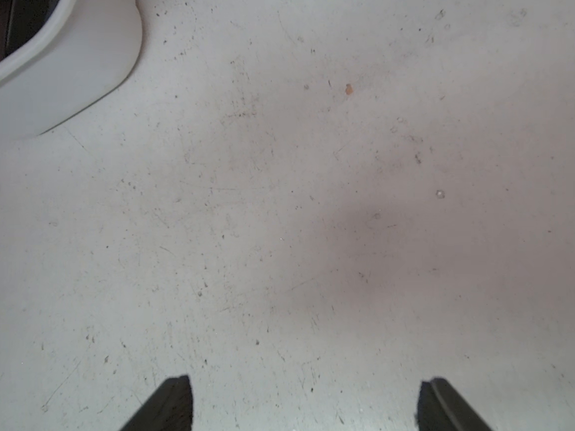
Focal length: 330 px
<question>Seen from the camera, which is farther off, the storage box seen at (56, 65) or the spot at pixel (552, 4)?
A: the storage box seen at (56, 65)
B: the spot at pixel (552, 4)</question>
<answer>A</answer>
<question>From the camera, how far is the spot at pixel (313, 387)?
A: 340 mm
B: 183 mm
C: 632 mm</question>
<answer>B</answer>
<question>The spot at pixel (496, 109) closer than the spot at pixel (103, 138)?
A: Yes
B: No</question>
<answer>A</answer>
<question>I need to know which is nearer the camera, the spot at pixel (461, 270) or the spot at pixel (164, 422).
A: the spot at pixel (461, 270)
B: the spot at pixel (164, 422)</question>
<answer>B</answer>
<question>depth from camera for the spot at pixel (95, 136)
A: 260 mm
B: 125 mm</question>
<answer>A</answer>
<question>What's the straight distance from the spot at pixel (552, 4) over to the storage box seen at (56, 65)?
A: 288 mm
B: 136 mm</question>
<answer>A</answer>
